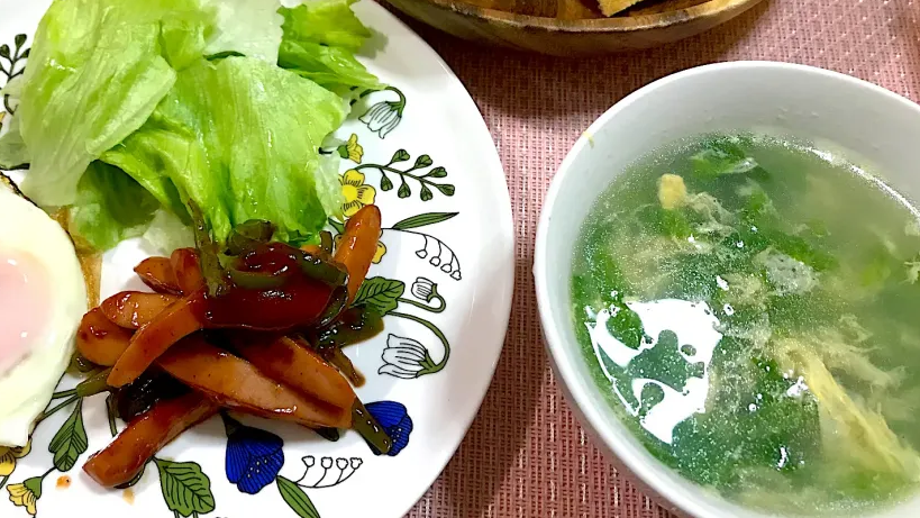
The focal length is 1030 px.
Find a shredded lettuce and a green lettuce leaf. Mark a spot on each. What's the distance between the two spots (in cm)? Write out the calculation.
Shredded lettuce: pixel (182, 109), depth ~ 33.3 cm
Green lettuce leaf: pixel (239, 146), depth ~ 32.9 cm
Gap across the image ~ 2.3 cm
Depth gap = 33.3 - 32.9 = 0.4 cm
Distance = sqrt(gap across the image**2 + depth gap**2) = sqrt(2.3**2 + 0.4**2) = 2.3 cm
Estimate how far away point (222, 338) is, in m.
0.288
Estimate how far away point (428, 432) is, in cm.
28.0
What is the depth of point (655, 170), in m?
0.263
